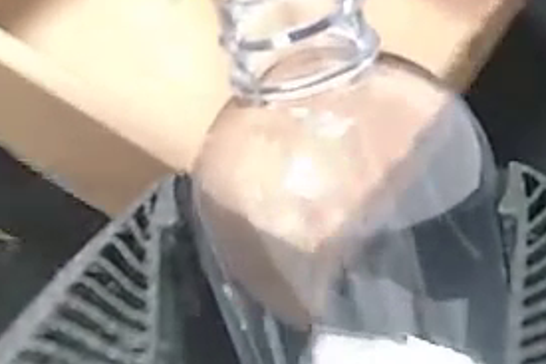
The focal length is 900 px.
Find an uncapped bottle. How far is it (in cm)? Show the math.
Position in the image: (286, 32)
Edges: (206, 261), (498, 237)
Size in the image = √((498 − 206)² + (261 − 237)²) = 293 px
Real size ≈ 3.9 cm
Distance = focal length × real size / size in the image = 900 × 3.9 / 293 = 12.0 cm
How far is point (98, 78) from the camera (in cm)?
28.1
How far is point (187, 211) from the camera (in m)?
0.12
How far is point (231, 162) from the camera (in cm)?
11.7
